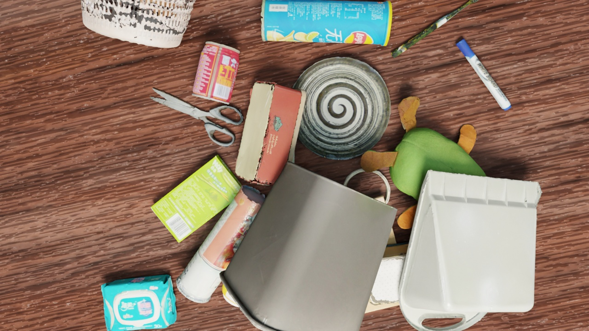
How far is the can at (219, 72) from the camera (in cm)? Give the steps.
Edges: (223, 44), (210, 99)
Actual size ≈ 9.8 cm
Apparent size = √((223 − 210)² + (99 − 44)²) = 57 px
Focal length ≈ 420 px
Depth = focal length × actual size / apparent size = 420 × 9.8 / 57 = 72.2 cm
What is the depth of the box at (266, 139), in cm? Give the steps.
Edges: (281, 85), (260, 184)
Actual size ≈ 17.1 cm
Apparent size = √((281 − 260)² + (184 − 85)²) = 101 px
Depth = focal length × actual size / apparent size = 420 × 17.1 / 101 = 71.1 cm
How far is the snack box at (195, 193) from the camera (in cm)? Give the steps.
Edges: (164, 225), (232, 172)
Actual size ≈ 15.7 cm
Apparent size = √((232 − 164)² + (225 − 172)²) = 86 px
Depth = focal length × actual size / apparent size = 420 × 15.7 / 86 = 76.7 cm
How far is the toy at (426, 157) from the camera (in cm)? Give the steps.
Edges: (415, 97), (406, 229)
Actual size ≈ 22.6 cm
Apparent size = √((415 − 406)² + (229 − 97)²) = 132 px
Depth = focal length × actual size / apparent size = 420 × 22.6 / 132 = 71.9 cm
